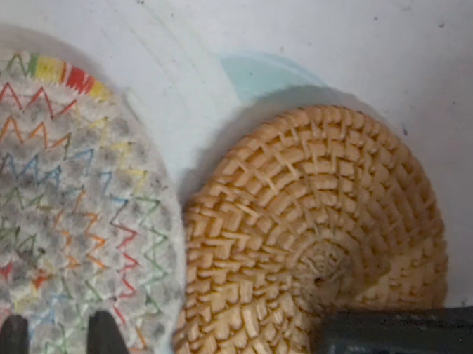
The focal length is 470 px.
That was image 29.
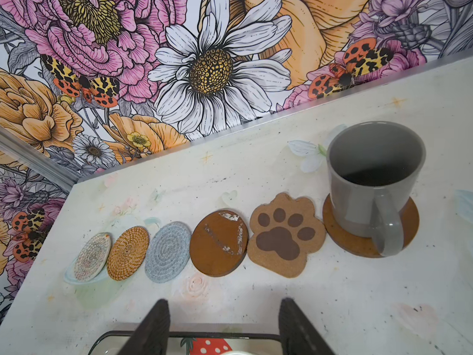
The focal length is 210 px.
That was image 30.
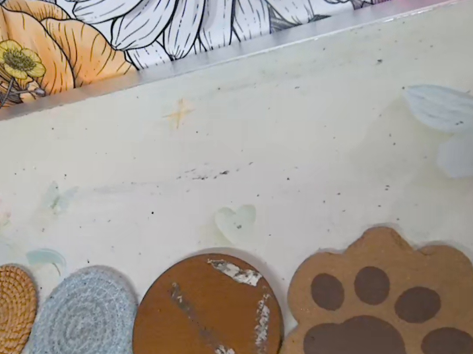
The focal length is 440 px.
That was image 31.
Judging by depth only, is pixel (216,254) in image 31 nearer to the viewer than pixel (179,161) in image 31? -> Yes
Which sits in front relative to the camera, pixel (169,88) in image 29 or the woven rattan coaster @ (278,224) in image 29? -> Pixel (169,88) in image 29 is the nearer one.
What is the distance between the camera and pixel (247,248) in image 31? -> I'd estimate 34.4 cm.
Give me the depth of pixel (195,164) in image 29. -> The camera is 15.2 cm from pixel (195,164) in image 29.
